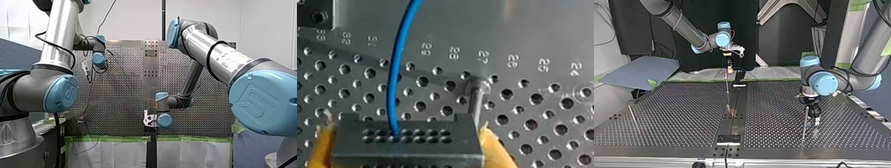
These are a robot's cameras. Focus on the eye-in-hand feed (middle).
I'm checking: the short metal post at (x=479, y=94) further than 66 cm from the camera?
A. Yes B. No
B

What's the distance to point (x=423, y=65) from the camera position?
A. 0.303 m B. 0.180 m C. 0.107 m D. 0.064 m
A

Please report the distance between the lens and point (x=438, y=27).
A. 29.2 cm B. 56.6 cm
A

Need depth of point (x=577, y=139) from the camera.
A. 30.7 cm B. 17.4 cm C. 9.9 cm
A

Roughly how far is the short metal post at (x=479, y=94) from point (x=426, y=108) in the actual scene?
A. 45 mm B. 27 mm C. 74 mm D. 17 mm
A

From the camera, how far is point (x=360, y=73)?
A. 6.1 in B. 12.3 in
B

